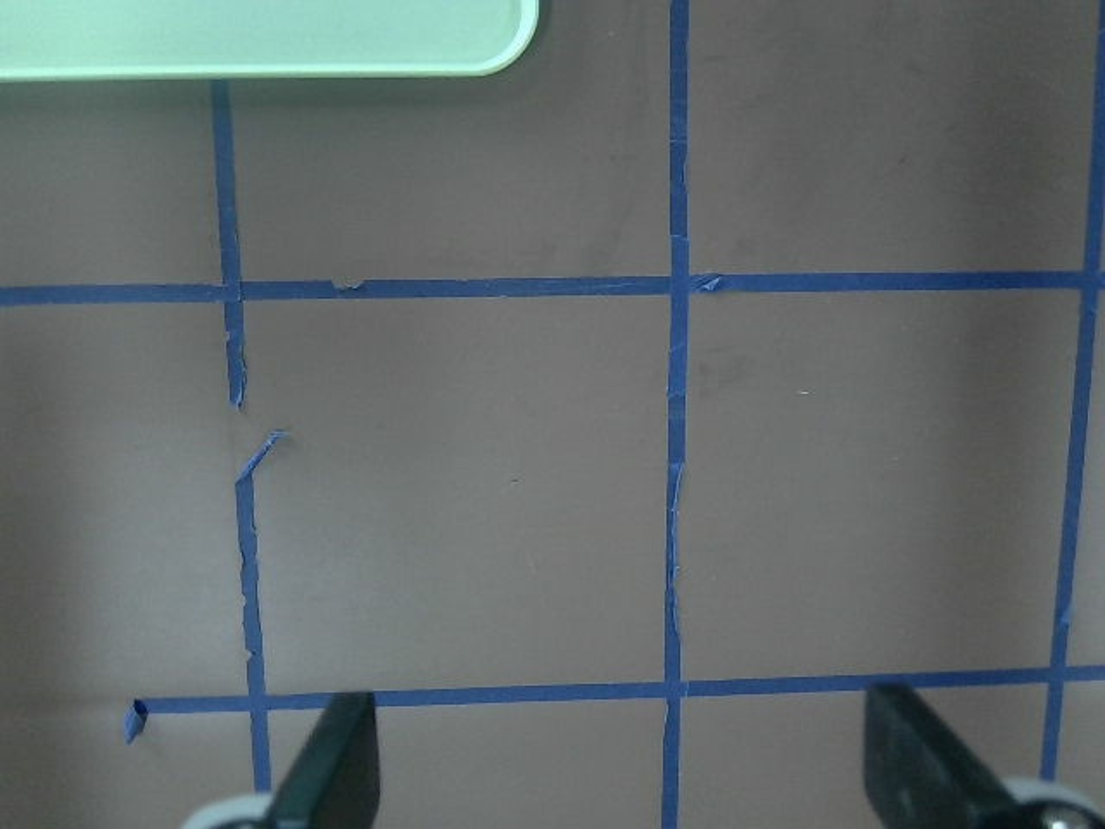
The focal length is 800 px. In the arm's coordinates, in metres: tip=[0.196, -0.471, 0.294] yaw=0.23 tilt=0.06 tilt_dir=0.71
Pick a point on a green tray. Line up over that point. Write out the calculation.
Green tray: pixel (52, 38)
Where the gripper would land: (554, 478)
Offset right in the picture ≈ -0.251 m
Offset up in the picture ≈ 0.240 m
Picture right, in the arm's axes = (cos(yaw), sin(yaw)) = (cos(0.23), sin(0.23)) = (0.974, 0.228)
Picture up, in the arm's axes = (-sin(yaw), cos(yaw)) = (-0.228, 0.974)
Move = offset right · picture right + offset up · picture up = -0.251 · (0.974, 0.228) + 0.240 · (-0.228, 0.974) = (-0.299, 0.177) m
New position = tip + move = (0.196, -0.471) + (-0.299, 0.177) = (-0.103, -0.294) m
Distance to move = √((-0.299)² + 0.177²) = 0.347 m
Lined up to begin with (within 0.02 m)? 0.347 ≥ 0.02, so no
